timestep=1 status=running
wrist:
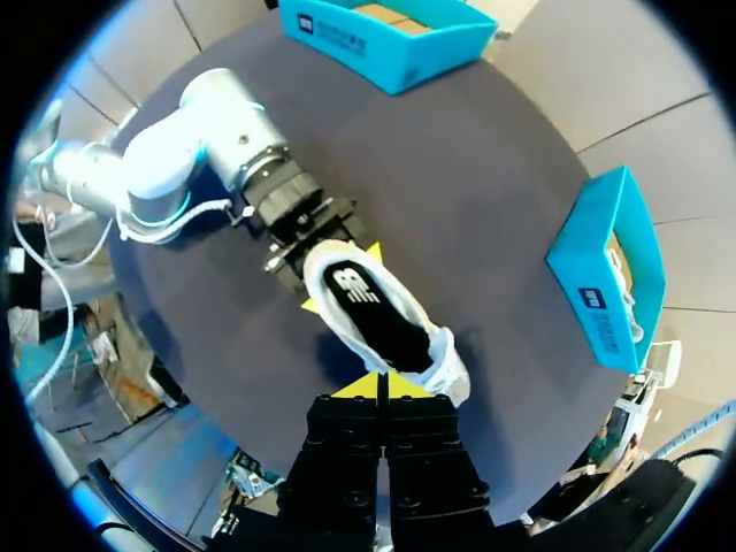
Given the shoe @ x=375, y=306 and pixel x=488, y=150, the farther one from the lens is pixel x=488, y=150.
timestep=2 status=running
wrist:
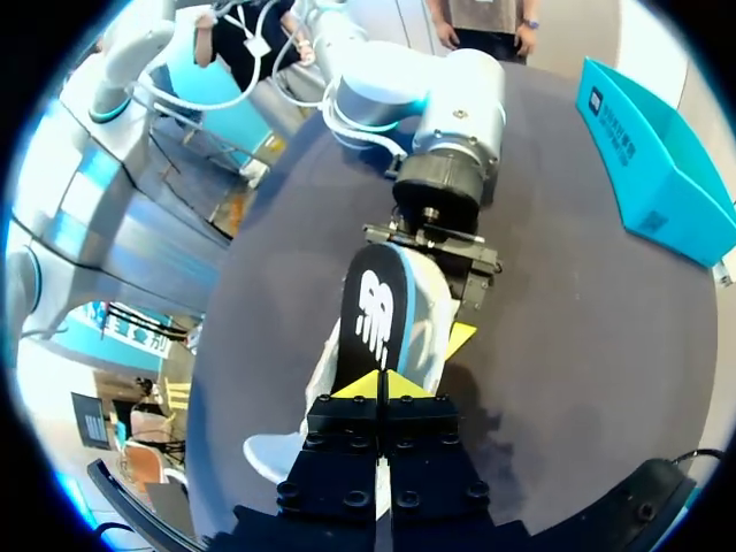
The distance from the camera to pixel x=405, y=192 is 16.7 centimeters.
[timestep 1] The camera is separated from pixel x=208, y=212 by 30.2 centimeters.
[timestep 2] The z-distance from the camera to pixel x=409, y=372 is 14.3 centimeters.
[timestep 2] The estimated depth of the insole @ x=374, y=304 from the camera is 14.7 centimeters.
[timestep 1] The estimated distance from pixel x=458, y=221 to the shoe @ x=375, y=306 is 18.8 centimeters.
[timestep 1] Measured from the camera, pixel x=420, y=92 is 34.8 centimeters away.
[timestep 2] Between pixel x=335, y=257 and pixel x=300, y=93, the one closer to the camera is pixel x=335, y=257.
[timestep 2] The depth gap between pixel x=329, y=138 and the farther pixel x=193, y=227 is 15.1 centimeters.
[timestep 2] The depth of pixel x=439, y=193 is 15.2 centimeters.
